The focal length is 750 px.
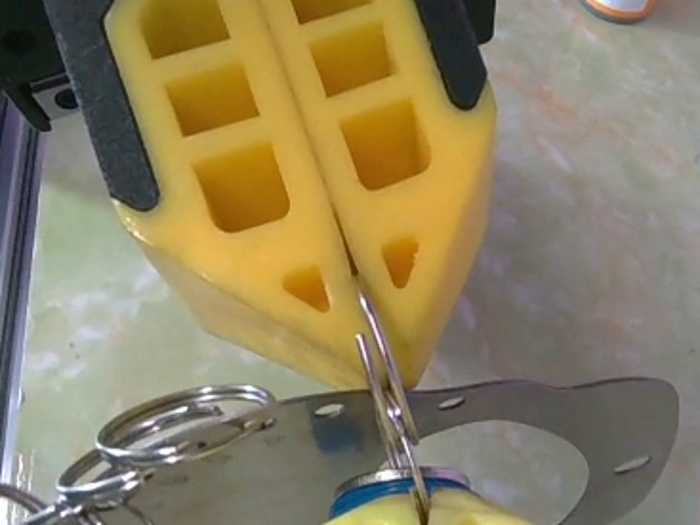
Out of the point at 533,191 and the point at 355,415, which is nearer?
the point at 355,415

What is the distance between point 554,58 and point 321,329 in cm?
41.7

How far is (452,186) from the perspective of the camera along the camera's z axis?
0.096m

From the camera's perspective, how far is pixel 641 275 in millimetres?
363

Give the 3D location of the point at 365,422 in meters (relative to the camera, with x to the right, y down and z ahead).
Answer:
(0.003, 0.025, 0.116)

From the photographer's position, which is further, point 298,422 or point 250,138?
point 298,422

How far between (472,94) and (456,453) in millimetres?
230

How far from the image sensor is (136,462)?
0.128m

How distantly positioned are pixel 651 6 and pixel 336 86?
0.466m

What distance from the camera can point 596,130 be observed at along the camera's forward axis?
426 millimetres

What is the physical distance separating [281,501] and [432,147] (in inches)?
2.68

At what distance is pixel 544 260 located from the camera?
365mm

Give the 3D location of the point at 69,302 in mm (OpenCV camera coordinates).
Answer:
(-121, 17, 333)

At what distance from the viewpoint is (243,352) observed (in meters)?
0.324

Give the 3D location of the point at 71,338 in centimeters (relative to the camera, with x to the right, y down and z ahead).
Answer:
(-11.6, 3.2, 32.3)

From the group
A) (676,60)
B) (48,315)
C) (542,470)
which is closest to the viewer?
(542,470)

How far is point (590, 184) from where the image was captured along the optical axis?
1.311 feet

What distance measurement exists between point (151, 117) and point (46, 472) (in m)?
0.233

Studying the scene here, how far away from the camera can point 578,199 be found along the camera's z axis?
392mm

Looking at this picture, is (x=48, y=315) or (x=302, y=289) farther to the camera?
(x=48, y=315)

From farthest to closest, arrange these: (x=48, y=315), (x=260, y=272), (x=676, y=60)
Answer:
(x=676, y=60)
(x=48, y=315)
(x=260, y=272)

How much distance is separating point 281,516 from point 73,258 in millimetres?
248

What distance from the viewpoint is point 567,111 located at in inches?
17.06
